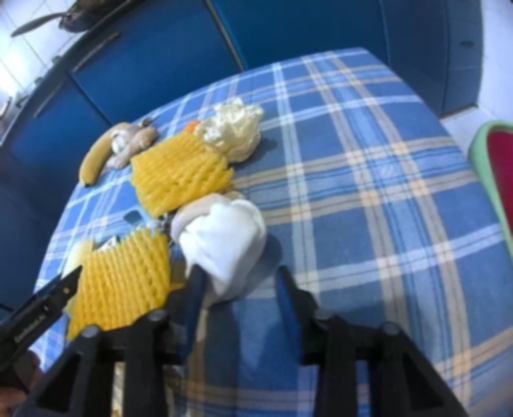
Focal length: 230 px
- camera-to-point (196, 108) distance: 0.296 m
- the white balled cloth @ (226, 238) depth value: 0.104 m
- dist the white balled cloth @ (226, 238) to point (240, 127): 0.097 m
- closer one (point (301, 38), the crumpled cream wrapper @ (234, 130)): The crumpled cream wrapper @ (234, 130)
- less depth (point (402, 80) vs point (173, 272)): Point (173, 272)
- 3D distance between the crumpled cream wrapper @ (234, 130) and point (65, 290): 0.201 m
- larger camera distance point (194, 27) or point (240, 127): Point (194, 27)
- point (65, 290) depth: 0.138 m
